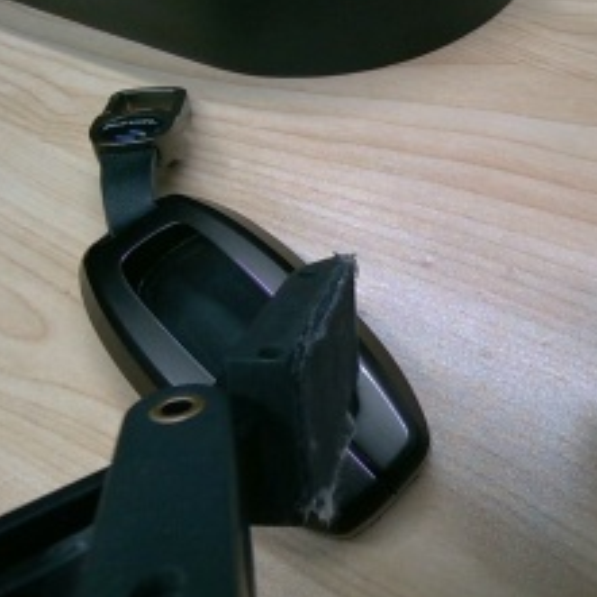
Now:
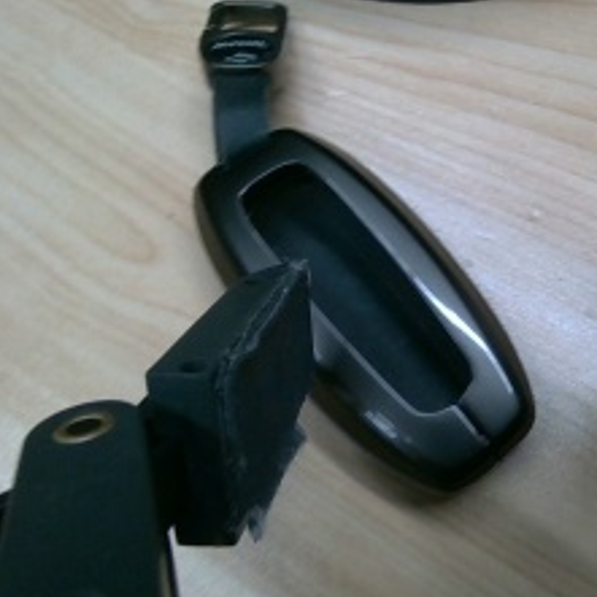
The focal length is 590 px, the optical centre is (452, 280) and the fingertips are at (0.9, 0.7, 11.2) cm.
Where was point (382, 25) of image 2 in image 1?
[284, 98]
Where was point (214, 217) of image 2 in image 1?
[96, 284]
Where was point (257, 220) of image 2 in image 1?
[147, 285]
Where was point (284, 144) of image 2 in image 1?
[170, 208]
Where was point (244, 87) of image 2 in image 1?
[131, 161]
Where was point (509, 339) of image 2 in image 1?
[404, 379]
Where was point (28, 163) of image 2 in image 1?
out of view
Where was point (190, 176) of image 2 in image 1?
[82, 250]
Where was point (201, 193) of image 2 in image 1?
[86, 263]
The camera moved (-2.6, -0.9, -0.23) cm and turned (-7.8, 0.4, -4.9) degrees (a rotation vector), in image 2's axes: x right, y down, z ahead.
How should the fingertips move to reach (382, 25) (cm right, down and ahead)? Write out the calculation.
In image 1: (284, 98)
Lens distortion: small
Without the rotation = (284, 98) rotated by (7.8, -0.4, 4.9) degrees = (291, -10)
Shift in x = 291 − 382 = -91 px
Pixels from centre = 291 − 452 = -161 px
Depth = (focal length × move right − pixels from centre × move ahead) ÷ shift = (590 × (-2.6) − (-161) × (-0.23)) ÷ (-91) = (-1534 − 37.03) ÷ (-91) = -1571.03 ÷ (-91) = 17.3 cm
Right of the camera = (x − centre x) × depth ÷ focal length = (382 − 452) × 17.3 ÷ 590 = -2.1 cm
Down from the camera = (y − centre y) × depth ÷ focal length = (25 − 280) × 17.3 ÷ 590 = -7.5 cm
From the fingertips = (right, down, depth) − fingertips = (-2.1, -7.5, 17.3) − (0.9, 0.7, 11.2) = (-3.0, -8.2, 6.1) cm
Between the fingers? no
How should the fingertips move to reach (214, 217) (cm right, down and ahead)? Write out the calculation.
In image 1: (96, 284)
Lens distortion: small
Without the rotation = (96, 284) rotated by (7.8, -0.4, 4.9) degrees = (90, 172)
Shift in x = 90 − 214 = -124 px
Pixels from centre = 90 − 452 = -362 px
Depth = (focal length × move right − pixels from centre × move ahead) ÷ shift = (590 × (-2.6) − (-362) × (-0.23)) ÷ (-124) = (-1534 − 83.26) ÷ (-124) = -1617.26 ÷ (-124) = 13.0 cm
Right of the camera = (x − centre x) × depth ÷ focal length = (214 − 452) × 13.0 ÷ 590 = -5.2 cm
Down from the camera = (y − centre y) × depth ÷ focal length = (217 − 280) × 13.0 ÷ 590 = -1.4 cm
From the fingertips = (right, down, depth) − fingertips = (-5.2, -1.4, 13.0) − (0.9, 0.7, 11.2) = (-6.1, -2.1, 1.8) cm
Between the fingers? no
